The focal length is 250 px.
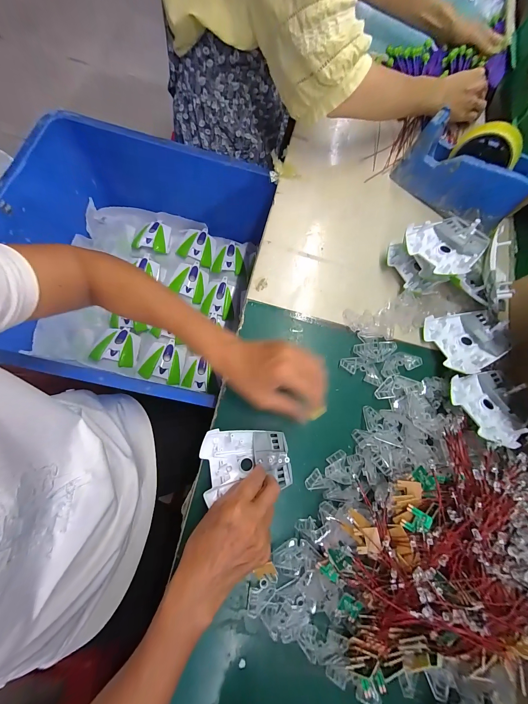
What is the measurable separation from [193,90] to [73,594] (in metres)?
0.852

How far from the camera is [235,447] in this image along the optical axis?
337 millimetres

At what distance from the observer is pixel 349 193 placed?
0.467m

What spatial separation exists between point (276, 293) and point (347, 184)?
0.872ft

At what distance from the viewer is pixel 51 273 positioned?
0.276 metres

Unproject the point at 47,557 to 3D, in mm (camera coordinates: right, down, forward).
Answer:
(-244, 231, 286)

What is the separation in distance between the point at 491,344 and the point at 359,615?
0.402m

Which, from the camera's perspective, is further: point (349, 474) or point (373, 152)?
point (373, 152)

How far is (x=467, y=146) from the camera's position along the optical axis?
412mm

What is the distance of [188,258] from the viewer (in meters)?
0.664

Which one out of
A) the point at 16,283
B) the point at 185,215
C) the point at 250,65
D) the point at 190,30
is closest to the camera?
the point at 16,283

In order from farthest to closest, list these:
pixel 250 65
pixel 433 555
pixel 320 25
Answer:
pixel 250 65 > pixel 320 25 > pixel 433 555

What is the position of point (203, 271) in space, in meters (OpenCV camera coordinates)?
(-0.161, -0.214, 0.670)

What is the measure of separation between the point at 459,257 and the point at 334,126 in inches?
13.10

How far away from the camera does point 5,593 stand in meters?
0.219

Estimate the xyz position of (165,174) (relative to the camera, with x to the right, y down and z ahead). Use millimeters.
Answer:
(-224, -401, 575)

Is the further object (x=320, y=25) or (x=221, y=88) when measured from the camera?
(x=221, y=88)

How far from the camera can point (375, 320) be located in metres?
0.404

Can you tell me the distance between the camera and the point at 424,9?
0.553m

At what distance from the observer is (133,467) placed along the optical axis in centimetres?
40.4

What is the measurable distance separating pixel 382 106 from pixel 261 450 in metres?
0.564

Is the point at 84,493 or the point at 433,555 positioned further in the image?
the point at 84,493

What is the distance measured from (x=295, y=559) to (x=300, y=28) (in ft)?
2.226
